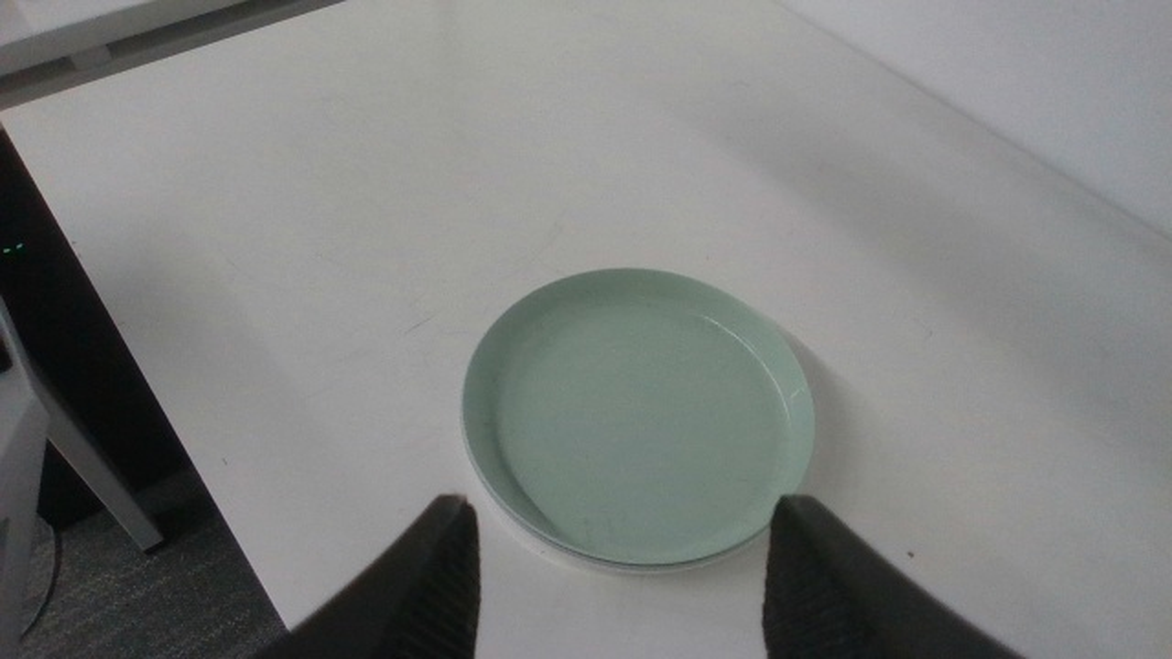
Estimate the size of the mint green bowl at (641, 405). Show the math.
True span ≈ 18.8 cm
Edges: (464, 418), (812, 418)
Span in the image = 812 - 464 = 348 px
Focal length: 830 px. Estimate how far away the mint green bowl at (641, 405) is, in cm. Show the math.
Distance = focal length * true span / span in the image = 830 * 18.8 / 348 = 44.8 cm
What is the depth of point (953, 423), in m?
0.468
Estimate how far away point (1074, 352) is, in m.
0.500
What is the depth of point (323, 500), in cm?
43.0
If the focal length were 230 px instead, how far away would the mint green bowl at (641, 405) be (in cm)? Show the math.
Distance = focal length * true span / span in the image = 230 * 18.8 / 348 = 12.4 cm
